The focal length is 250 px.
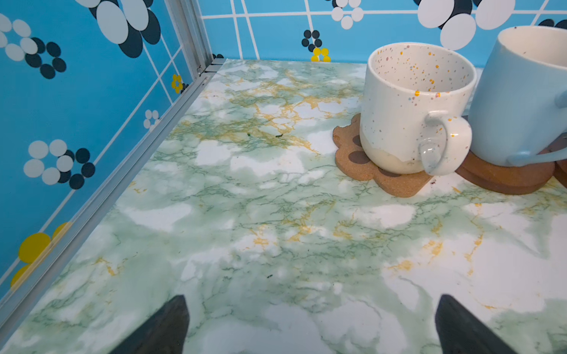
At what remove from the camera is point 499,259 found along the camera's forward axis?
19.3 cm

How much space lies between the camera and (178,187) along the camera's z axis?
0.931 ft

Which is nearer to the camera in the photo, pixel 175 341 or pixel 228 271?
pixel 175 341

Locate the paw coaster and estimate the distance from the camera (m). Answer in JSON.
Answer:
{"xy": [363, 163], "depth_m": 0.266}

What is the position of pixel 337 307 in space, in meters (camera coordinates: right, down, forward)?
(0.041, 0.089, 0.189)

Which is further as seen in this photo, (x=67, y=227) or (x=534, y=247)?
(x=67, y=227)

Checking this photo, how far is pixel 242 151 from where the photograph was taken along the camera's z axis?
0.31 m

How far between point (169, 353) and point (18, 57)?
31.9cm

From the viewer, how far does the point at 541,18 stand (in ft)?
1.17

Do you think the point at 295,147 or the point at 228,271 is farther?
the point at 295,147

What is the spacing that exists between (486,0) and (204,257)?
1.727 ft

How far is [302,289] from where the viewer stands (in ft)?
0.66

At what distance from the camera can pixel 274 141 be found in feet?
1.04

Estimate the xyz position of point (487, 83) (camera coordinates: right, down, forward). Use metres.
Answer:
(0.186, -0.079, 0.208)

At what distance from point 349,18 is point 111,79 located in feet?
1.23

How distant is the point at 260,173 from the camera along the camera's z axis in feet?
0.93

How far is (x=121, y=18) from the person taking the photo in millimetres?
364

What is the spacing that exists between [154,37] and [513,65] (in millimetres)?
478
